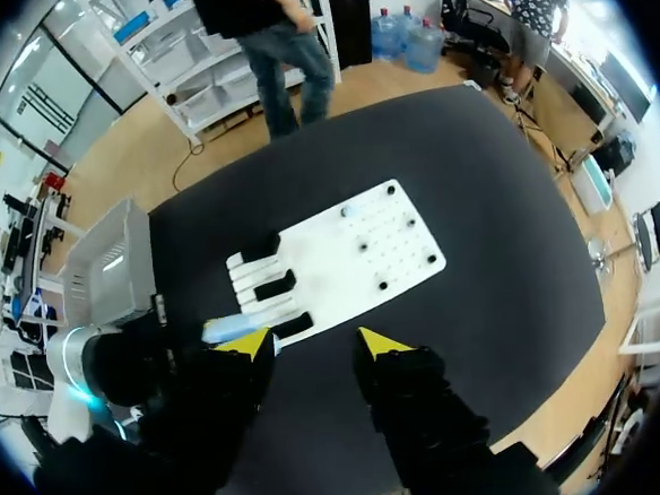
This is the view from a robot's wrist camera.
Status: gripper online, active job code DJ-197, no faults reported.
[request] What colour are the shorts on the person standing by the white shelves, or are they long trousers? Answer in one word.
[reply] Trousers
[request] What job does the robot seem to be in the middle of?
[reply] It seems to be handling a pale blue tube-like item at a white board with slots and pegs on a black table.
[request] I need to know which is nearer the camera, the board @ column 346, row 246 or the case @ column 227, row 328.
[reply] The case is in front.
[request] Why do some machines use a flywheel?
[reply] A flywheel stores rotational energy, which helps keep a machine's speed steady.
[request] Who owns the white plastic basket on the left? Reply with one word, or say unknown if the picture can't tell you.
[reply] Unknown
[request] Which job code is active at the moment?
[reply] The active job code is DJ-197.
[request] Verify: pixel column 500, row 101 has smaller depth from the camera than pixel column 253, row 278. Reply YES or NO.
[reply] NO.
